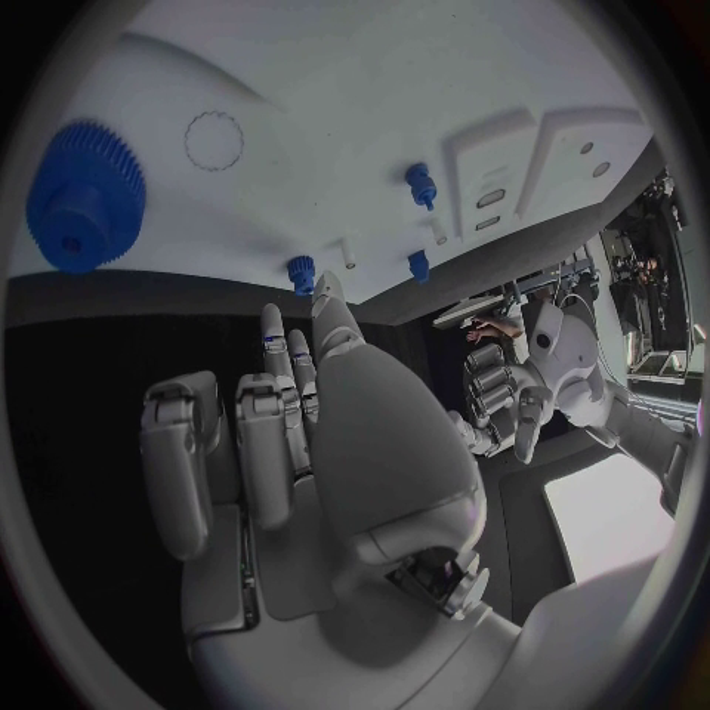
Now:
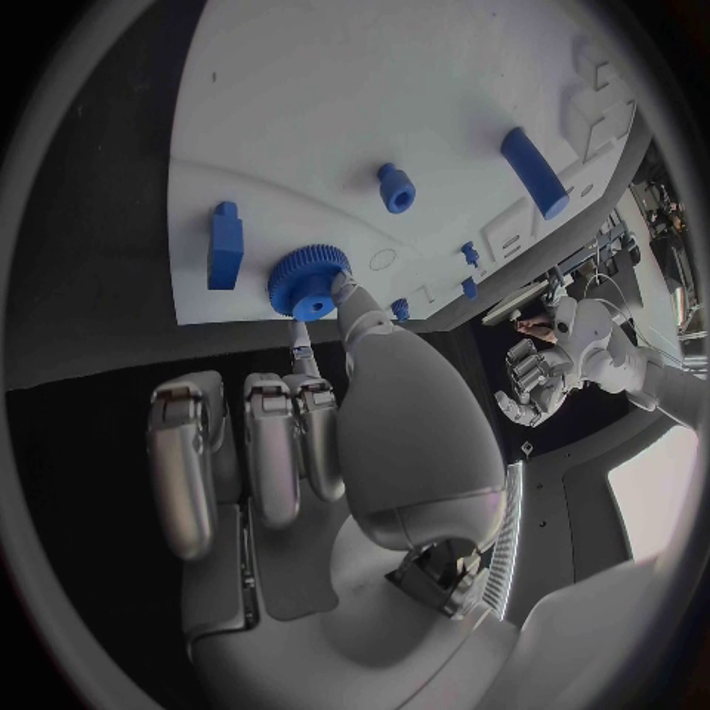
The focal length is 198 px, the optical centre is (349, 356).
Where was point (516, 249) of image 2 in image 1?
[494, 222]
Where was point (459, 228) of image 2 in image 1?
[400, 109]
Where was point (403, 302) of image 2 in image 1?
[307, 260]
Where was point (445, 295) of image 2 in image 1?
[385, 270]
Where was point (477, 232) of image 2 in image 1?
[438, 147]
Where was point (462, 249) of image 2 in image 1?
[409, 175]
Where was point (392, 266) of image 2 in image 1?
[254, 170]
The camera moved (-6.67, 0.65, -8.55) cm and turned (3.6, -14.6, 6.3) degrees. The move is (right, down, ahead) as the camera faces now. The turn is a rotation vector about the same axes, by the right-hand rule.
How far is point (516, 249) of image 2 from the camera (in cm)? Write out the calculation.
In image 1: (494, 222)
Lens distortion: too large to triangulate
Estimated depth ~ 19.3 cm
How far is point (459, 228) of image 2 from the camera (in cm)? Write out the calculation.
In image 1: (400, 109)
Lens distortion: too large to triangulate
Estimated depth ~ 14.0 cm
